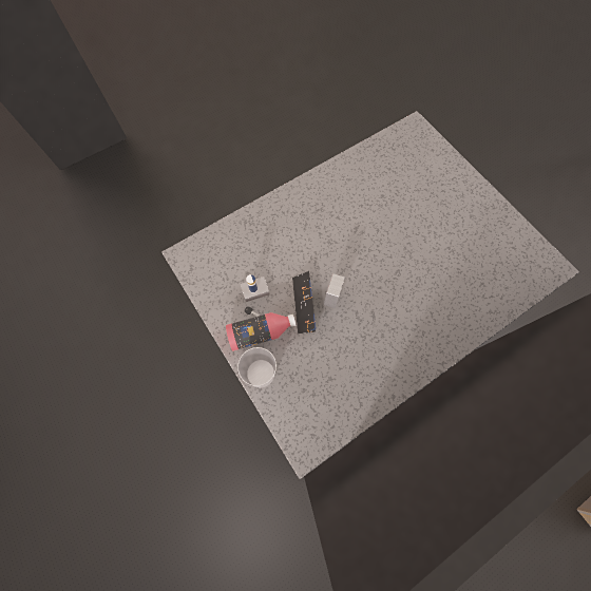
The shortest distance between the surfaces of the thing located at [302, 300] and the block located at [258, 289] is 6.5 centimetres.
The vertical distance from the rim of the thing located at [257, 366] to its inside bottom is 9.8 centimetres.
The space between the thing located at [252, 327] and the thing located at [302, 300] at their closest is 1.9 centimetres.
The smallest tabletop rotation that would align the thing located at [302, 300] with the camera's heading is 6 degrees.
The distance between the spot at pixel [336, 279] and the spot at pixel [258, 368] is 29.3 centimetres.
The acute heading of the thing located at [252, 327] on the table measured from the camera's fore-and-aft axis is 73 degrees.
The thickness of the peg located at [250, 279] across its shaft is 2.2 centimetres.
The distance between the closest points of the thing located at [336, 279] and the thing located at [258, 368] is 20.0 centimetres.
